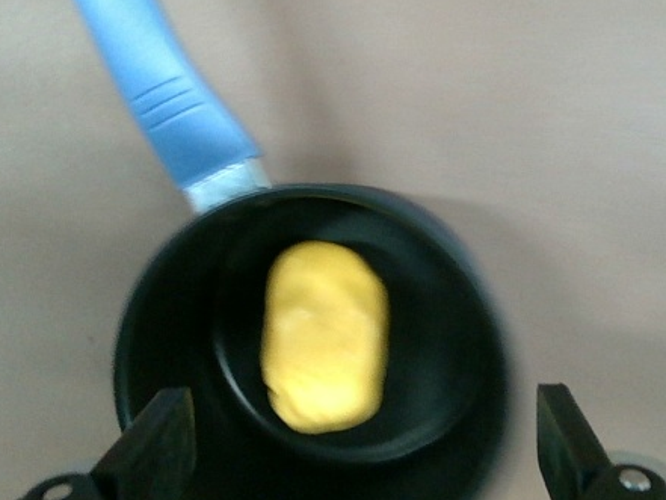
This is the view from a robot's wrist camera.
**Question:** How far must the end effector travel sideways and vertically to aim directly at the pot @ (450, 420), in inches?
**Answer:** right: 1.4 inches and down: 3.1 inches

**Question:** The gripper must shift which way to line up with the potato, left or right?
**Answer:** left

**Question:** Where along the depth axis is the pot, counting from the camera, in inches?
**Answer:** 11.8 inches

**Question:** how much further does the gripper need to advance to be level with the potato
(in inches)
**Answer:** 4.3 inches

